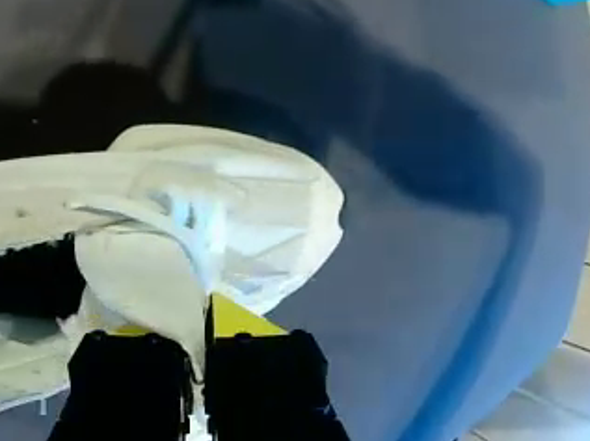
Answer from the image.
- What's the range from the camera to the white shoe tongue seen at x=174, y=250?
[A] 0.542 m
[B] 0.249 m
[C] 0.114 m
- [C] 0.114 m
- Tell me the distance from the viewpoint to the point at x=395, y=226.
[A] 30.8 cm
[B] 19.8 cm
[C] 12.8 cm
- [A] 30.8 cm
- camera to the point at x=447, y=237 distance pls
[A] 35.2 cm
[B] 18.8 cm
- [A] 35.2 cm
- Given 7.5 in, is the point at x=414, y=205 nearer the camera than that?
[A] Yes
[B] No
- [B] No
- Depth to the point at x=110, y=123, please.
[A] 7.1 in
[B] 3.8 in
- [A] 7.1 in
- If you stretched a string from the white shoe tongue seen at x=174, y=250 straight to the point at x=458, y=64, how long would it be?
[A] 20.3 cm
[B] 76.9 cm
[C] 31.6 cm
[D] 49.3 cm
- [C] 31.6 cm
